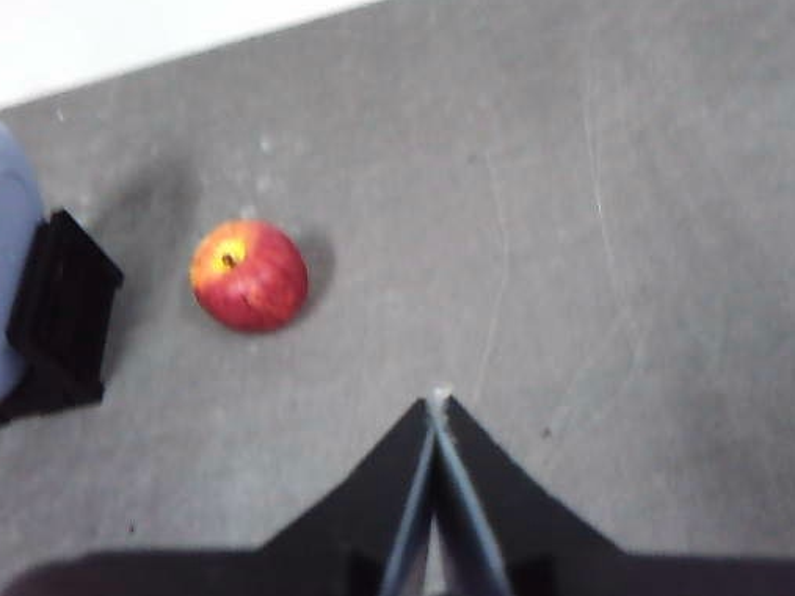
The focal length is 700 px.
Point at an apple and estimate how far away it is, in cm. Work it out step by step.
Location: (246, 268)
Edge pixels: (190, 275), (306, 275)
Apparent size = 306 - 190 = 116 px
Real size ≈ 7.3 cm
Distance = focal length * real size / apparent size = 700 * 7.3 / 116 = 44.1 cm
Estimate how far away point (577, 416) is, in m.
0.406
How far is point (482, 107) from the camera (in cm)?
59.4
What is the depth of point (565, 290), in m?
0.462
